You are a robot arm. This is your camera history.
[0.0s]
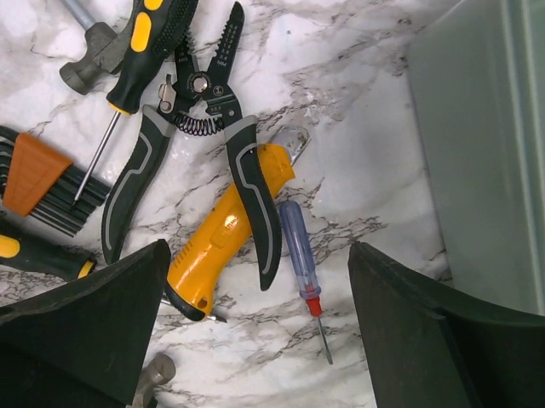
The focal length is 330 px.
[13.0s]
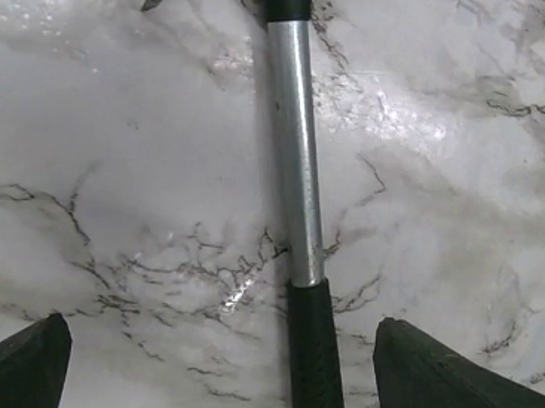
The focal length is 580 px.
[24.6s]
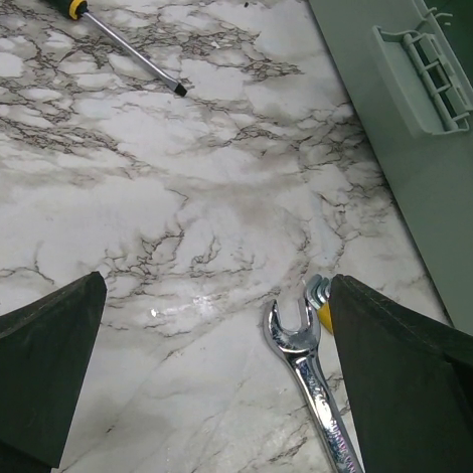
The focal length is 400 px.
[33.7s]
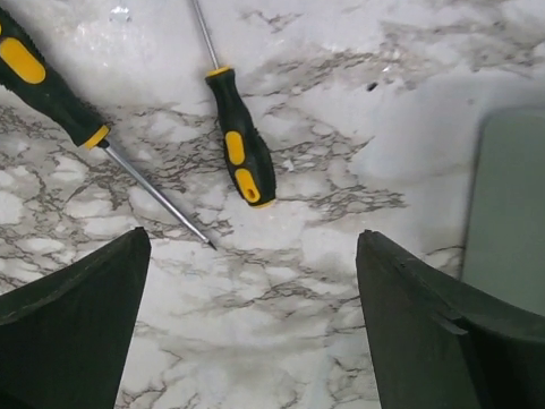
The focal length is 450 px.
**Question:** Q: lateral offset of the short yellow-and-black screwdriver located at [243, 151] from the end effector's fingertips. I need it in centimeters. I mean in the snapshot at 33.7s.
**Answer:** 1.1 cm left

